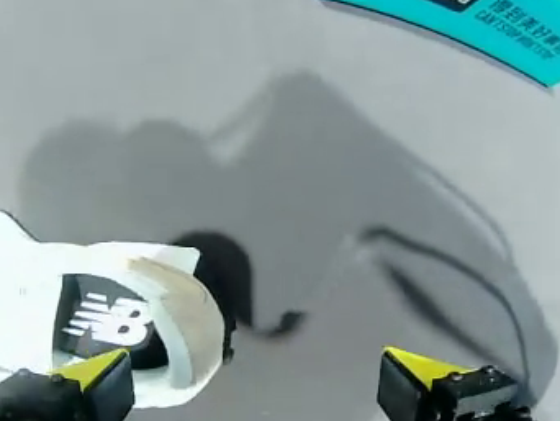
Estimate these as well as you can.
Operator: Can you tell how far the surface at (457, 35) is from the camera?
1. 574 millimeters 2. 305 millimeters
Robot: 2.
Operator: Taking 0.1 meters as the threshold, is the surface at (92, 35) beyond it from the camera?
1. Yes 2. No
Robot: 1.
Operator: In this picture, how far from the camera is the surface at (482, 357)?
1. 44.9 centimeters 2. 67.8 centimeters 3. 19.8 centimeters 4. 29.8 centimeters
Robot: 4.
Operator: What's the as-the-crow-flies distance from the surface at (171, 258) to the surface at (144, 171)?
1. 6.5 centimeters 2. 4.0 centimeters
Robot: 1.
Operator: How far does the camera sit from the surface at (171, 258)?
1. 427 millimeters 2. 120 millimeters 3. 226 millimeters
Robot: 3.
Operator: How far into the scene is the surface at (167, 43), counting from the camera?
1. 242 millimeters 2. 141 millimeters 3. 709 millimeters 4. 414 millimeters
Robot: 1.
